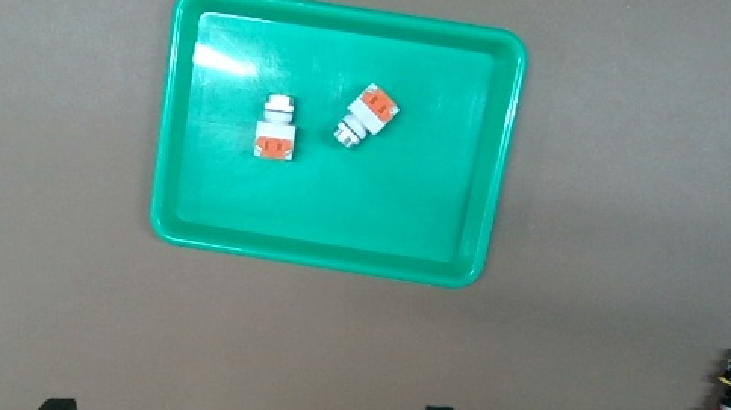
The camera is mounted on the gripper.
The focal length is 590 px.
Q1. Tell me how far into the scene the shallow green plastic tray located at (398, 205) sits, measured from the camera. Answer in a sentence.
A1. The depth is 60.1 centimetres.

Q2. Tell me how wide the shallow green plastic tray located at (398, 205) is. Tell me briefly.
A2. roughly 33.5 centimetres

